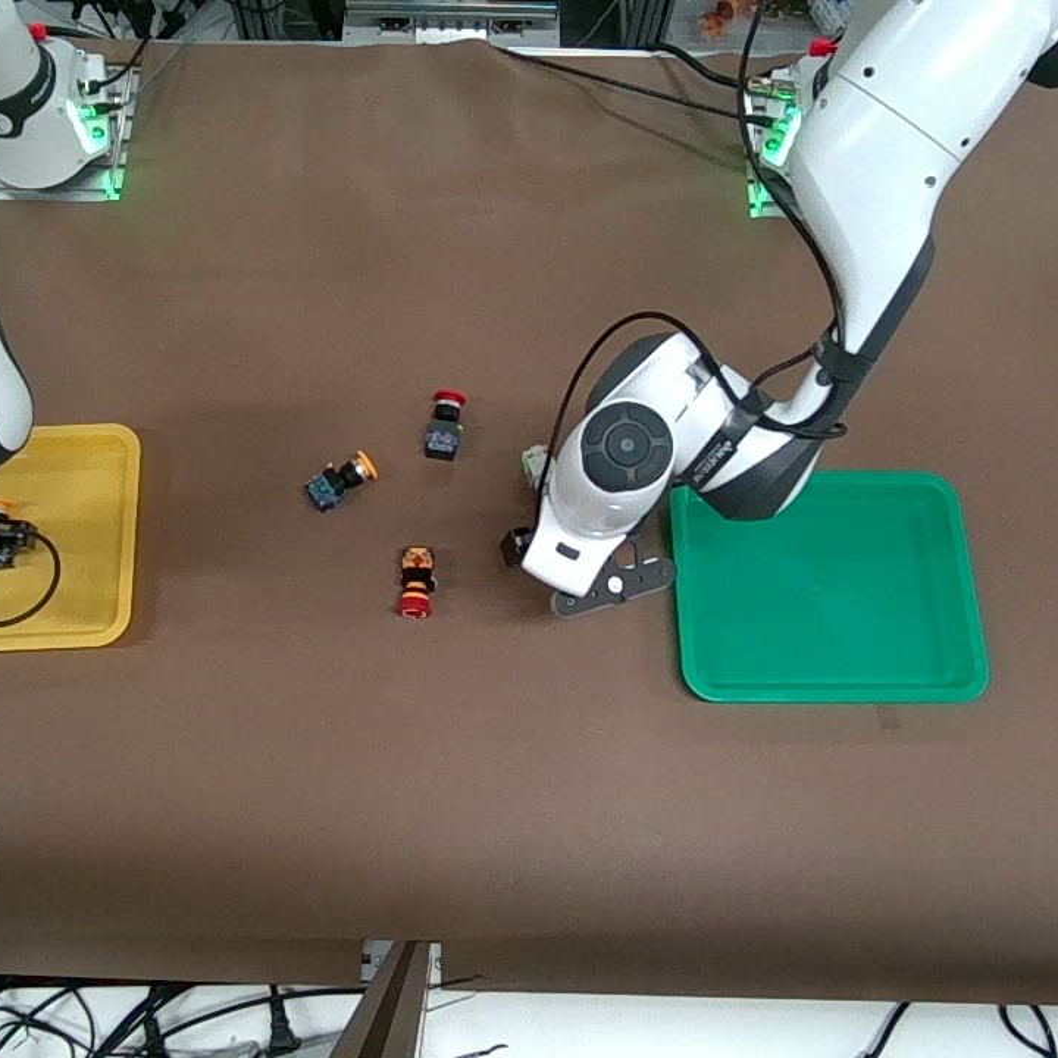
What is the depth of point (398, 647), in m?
1.06
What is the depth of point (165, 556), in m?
1.10
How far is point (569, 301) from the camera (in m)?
1.20
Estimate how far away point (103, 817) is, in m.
1.01
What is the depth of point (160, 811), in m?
1.01
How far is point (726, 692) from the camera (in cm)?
102.9
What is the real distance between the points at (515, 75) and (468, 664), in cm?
79.2
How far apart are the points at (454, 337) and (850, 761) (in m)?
0.66
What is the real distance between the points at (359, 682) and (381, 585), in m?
0.11
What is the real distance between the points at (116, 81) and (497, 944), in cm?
118.8
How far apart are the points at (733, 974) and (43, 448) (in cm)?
94.7
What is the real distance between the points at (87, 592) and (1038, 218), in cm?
127.8
